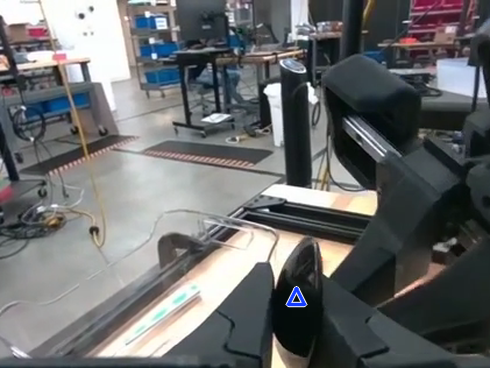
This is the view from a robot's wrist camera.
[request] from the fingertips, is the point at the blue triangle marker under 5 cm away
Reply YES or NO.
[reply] YES
